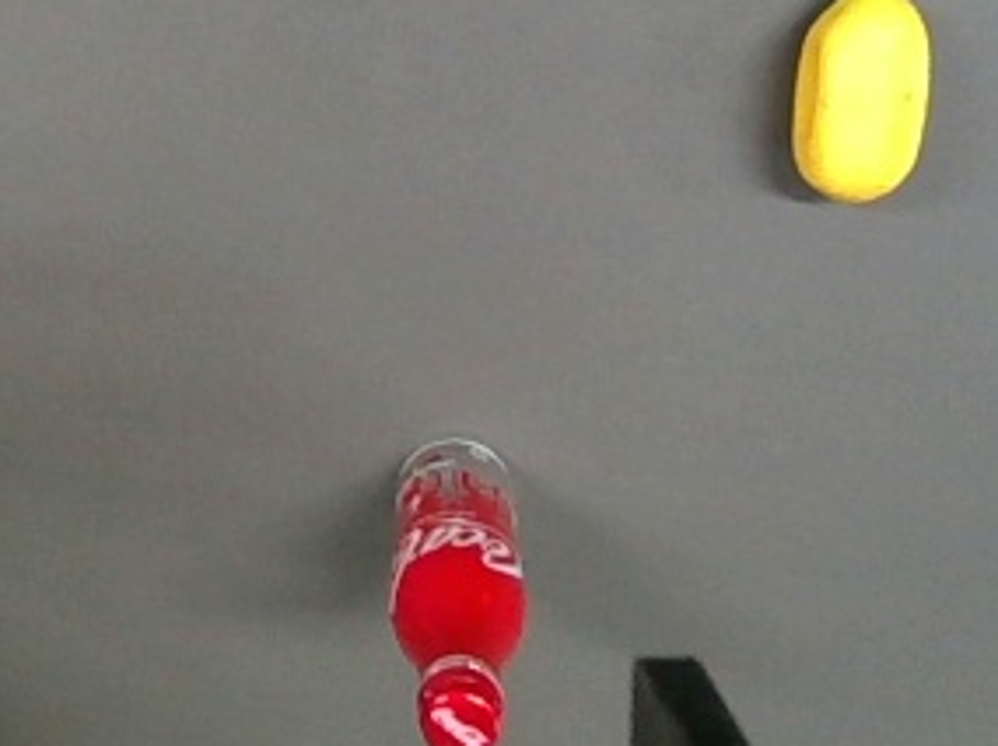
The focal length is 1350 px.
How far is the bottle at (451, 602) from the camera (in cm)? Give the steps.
True size ≈ 5.1 cm
Edges: (390, 602), (527, 602)
Size in the image = 527 − 390 = 137 px
Distance = focal length × true size / size in the image = 1350 × 5.1 / 137 = 50.3 cm
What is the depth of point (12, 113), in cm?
59.5
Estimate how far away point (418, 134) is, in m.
0.58
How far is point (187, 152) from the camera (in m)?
0.59
